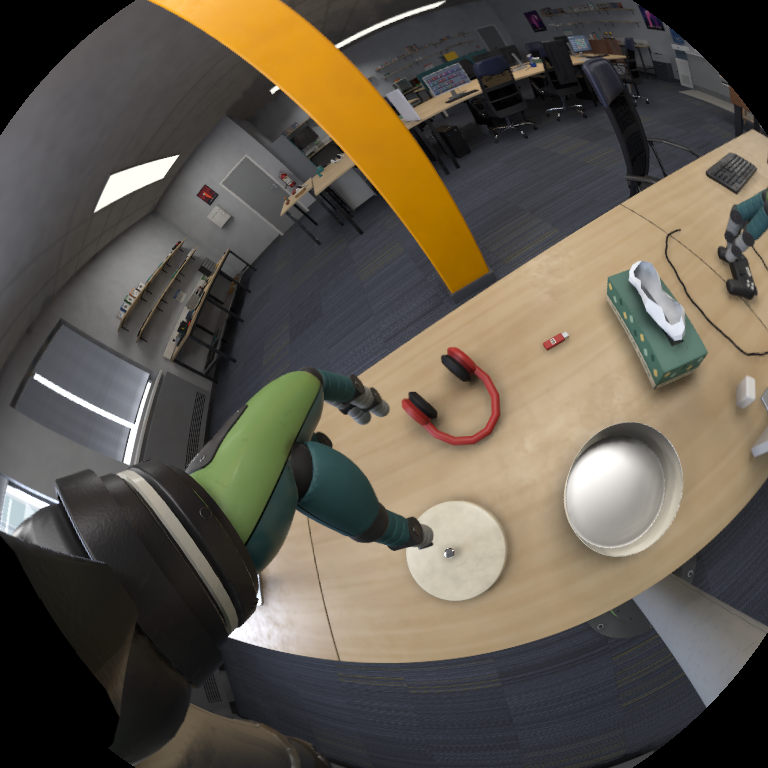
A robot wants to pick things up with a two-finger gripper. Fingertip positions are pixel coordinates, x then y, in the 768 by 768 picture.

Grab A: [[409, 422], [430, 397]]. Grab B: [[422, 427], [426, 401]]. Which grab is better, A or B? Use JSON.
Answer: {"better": "A", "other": "finger_hits_object"}

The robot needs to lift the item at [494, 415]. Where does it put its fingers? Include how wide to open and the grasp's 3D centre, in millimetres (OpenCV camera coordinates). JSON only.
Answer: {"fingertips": [[414, 428], [436, 402]], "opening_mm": 70, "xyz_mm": [84, 64, 552]}

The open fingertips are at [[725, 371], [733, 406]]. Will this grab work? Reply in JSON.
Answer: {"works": false, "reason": "misses"}

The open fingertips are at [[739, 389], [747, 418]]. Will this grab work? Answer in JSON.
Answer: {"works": false, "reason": "finger_hits_object"}

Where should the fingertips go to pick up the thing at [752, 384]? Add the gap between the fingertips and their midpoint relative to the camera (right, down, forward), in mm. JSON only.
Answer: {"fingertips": [[740, 377], [747, 411]], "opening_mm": 68, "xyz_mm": [649, 18, 175]}

